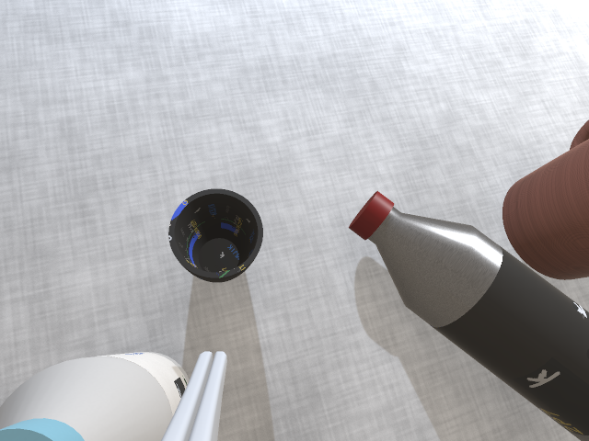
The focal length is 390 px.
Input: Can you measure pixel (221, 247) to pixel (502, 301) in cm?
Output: 17.0 cm
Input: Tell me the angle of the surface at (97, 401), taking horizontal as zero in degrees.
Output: 62°
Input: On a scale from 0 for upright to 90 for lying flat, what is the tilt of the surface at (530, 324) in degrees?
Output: 72°
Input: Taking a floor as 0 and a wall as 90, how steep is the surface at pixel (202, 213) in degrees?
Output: 84°
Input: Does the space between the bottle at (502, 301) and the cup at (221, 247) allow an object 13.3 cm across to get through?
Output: no
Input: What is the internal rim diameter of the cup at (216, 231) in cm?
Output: 4.1 cm
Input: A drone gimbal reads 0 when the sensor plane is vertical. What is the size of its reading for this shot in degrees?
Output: 70°
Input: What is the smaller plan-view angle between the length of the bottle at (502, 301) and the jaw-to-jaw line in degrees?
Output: 37°
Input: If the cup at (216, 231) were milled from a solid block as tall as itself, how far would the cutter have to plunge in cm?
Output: 6.2 cm
